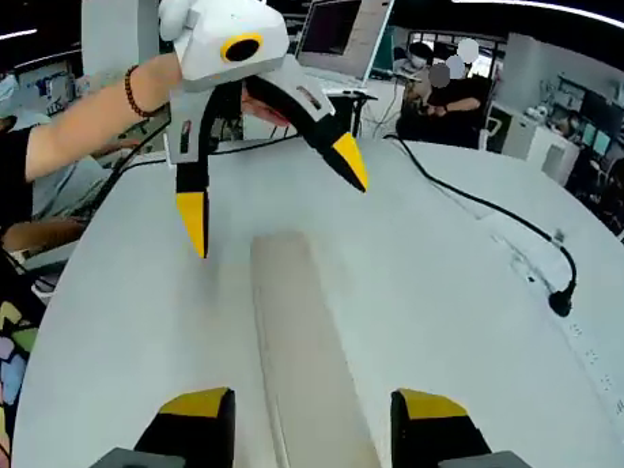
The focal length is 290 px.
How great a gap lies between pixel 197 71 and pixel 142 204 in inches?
11.22

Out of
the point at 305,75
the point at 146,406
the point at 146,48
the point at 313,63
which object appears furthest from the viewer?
the point at 146,48

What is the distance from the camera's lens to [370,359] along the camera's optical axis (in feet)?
0.68

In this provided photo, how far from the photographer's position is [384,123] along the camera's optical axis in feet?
6.29

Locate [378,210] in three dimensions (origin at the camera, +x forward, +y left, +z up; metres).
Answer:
(0.387, -0.091, 0.034)

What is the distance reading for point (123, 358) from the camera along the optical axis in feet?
0.60

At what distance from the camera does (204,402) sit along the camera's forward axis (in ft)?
0.28

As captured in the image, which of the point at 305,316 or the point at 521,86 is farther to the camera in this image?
the point at 521,86

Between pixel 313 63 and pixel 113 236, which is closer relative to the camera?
pixel 113 236

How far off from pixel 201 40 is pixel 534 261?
45.5 cm

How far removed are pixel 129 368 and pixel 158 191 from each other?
30.3 centimetres

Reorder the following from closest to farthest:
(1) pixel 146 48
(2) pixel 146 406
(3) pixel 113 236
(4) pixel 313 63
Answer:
(2) pixel 146 406, (3) pixel 113 236, (4) pixel 313 63, (1) pixel 146 48

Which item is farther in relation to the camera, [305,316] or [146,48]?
[146,48]

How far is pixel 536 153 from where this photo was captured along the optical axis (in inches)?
93.75

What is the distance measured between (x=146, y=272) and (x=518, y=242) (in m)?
0.50

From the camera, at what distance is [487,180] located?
0.54m

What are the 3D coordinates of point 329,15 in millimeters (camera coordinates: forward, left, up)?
(585, -43, 570)

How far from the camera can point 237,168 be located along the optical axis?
472 millimetres

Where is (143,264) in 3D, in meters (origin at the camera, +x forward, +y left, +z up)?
(0.274, 0.185, -0.029)

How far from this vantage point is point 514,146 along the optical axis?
100.24 inches

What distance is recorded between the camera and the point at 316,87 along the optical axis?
21.5 centimetres

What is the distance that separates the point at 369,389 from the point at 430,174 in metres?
0.44

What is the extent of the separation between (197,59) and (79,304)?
0.26 m
